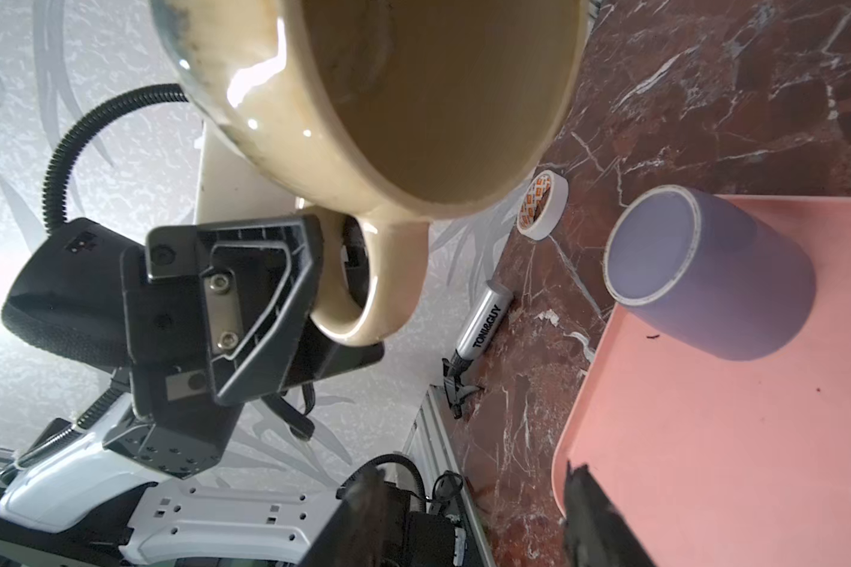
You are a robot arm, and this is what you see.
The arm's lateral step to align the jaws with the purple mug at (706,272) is 12.5 cm to the right.
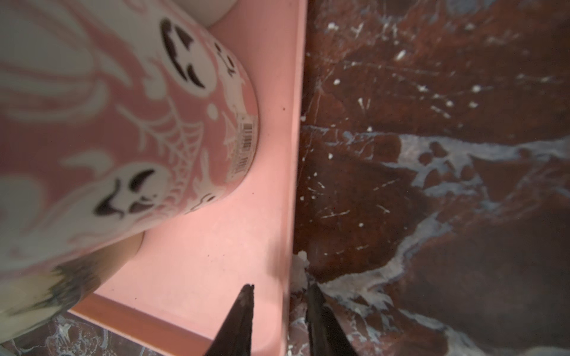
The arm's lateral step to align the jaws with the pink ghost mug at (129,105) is 2.9 cm to the left.
